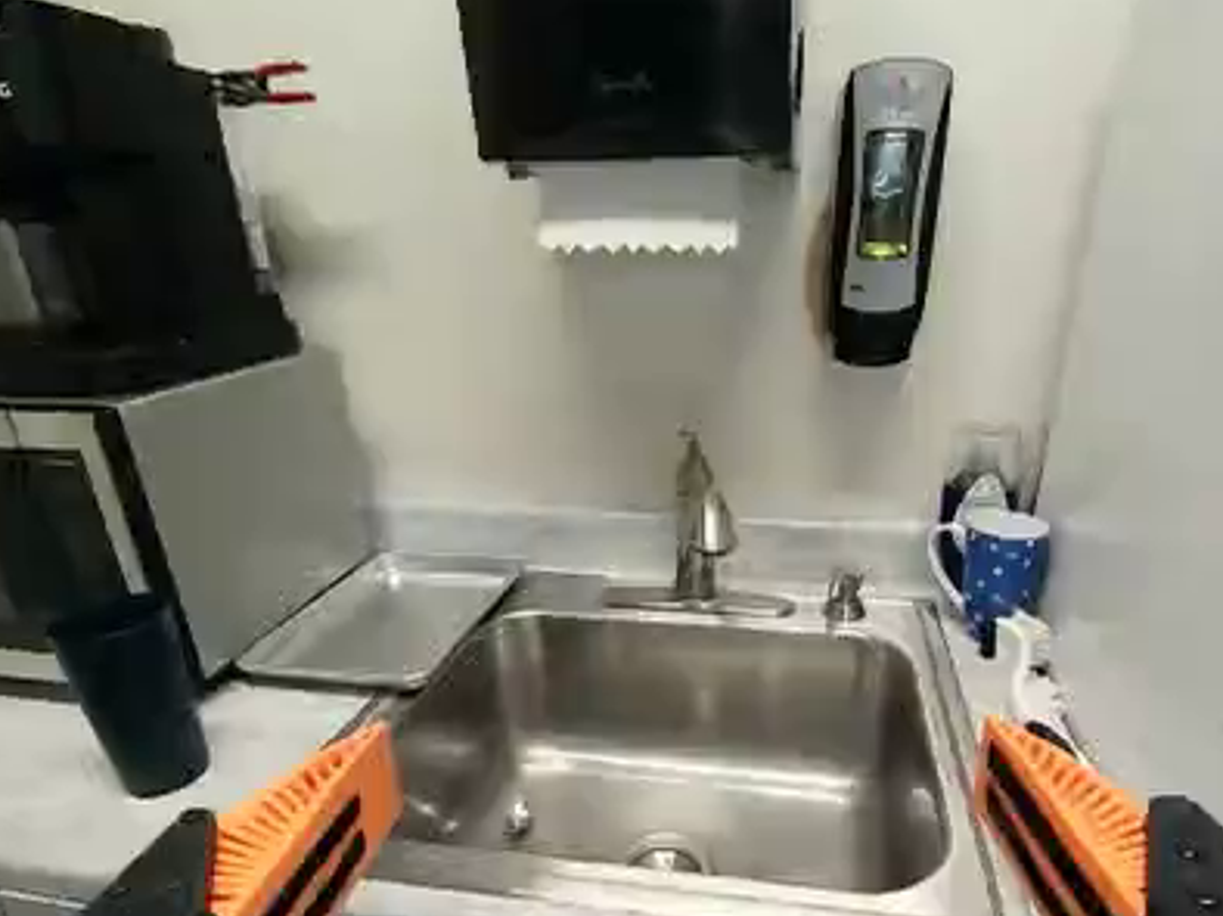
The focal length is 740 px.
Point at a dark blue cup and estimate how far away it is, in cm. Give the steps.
Pixel: (131, 693)
Opposite edges: (105, 605), (171, 792)
Size in pixels = sqrt((171 - 105)^2 + (792 - 605)^2) = 198 px
Actual size: about 17.4 cm
Distance from the camera = focal length * actual size / size in pixels = 740 * 17.4 / 198 = 65.0 cm
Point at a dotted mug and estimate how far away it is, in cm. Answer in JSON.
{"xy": [1001, 563], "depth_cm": 81.1}
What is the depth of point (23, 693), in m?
0.794
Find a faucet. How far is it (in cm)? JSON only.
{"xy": [706, 523], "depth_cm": 72.4}
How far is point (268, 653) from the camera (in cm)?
84.4
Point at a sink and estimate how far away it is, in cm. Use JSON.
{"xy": [684, 728], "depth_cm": 96.2}
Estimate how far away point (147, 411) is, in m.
0.673
